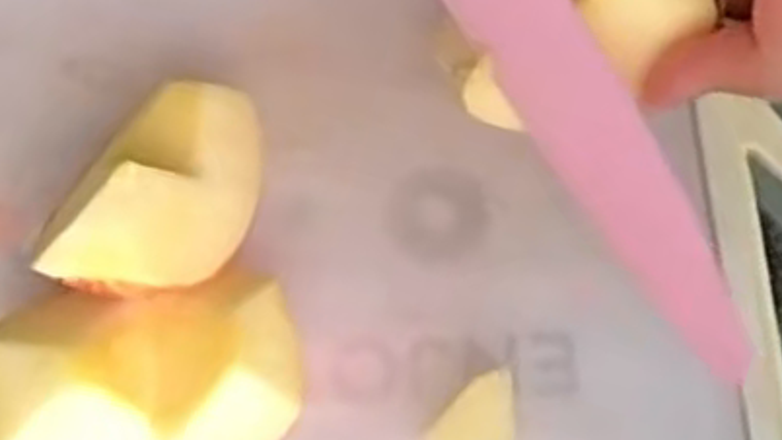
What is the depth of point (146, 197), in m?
0.302
